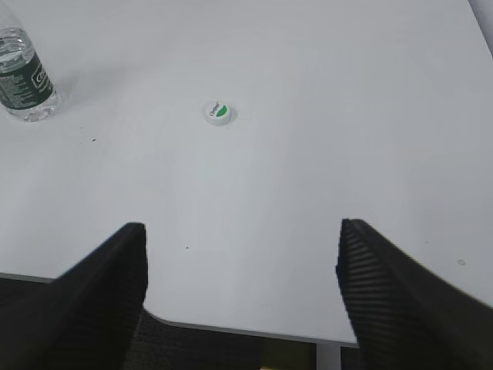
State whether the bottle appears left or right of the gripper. That's left.
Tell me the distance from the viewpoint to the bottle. About 41.3 cm from the camera.
